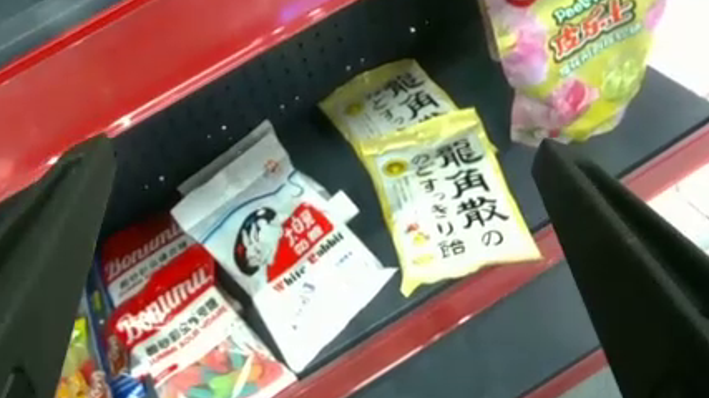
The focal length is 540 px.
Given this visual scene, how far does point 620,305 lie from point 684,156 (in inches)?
23.14

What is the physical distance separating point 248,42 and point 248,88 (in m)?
0.437

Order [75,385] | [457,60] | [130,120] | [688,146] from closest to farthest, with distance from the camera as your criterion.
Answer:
[130,120]
[75,385]
[688,146]
[457,60]

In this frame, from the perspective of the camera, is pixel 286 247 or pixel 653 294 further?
pixel 286 247

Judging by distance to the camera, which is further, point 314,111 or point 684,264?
point 314,111

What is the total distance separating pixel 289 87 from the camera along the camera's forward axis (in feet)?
2.168

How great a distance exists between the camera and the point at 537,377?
0.875 metres

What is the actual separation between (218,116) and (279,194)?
0.436ft

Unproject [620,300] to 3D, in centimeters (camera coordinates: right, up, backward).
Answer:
(4.7, -1.8, -10.6)

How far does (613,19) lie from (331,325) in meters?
0.388

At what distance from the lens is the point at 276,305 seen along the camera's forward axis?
1.765 feet

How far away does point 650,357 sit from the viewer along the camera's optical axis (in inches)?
3.85

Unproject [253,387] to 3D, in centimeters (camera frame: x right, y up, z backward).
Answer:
(-9.7, -17.9, -51.8)

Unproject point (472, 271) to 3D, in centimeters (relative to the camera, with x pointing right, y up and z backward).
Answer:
(10.8, -6.8, -53.8)

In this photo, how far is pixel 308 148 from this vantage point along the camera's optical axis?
0.670 m

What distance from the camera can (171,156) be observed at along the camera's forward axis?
0.636 meters

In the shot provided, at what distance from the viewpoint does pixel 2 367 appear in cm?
7.2

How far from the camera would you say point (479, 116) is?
2.131 ft

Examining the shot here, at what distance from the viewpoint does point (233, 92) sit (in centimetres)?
62.1

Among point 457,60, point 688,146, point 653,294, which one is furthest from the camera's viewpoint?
point 457,60

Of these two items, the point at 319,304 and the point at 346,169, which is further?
the point at 346,169

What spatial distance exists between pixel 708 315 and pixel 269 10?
16.7cm

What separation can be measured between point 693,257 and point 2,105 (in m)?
0.204
